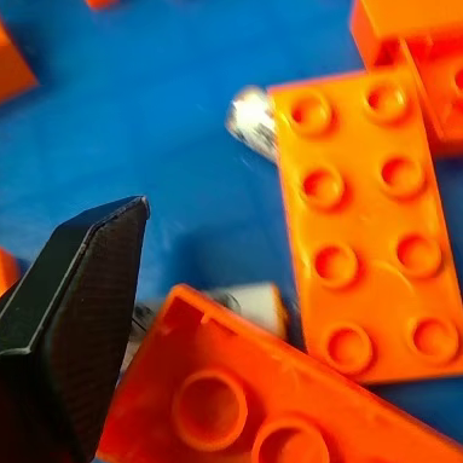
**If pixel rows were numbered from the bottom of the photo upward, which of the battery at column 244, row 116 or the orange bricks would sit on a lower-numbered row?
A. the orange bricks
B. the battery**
A

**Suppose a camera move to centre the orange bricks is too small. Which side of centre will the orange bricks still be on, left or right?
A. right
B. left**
A

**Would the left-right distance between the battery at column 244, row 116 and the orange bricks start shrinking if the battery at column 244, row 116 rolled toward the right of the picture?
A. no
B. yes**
B

